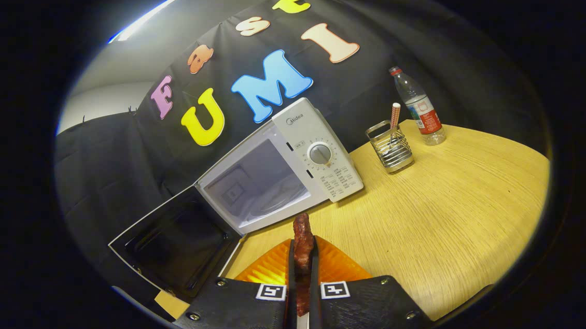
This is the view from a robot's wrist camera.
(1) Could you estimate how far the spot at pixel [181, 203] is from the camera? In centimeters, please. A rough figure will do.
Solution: Approximately 35cm
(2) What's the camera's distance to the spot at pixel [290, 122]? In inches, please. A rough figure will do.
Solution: Approximately 12in
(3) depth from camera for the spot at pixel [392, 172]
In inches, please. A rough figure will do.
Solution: Approximately 12in
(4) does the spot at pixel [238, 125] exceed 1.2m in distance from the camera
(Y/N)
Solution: N
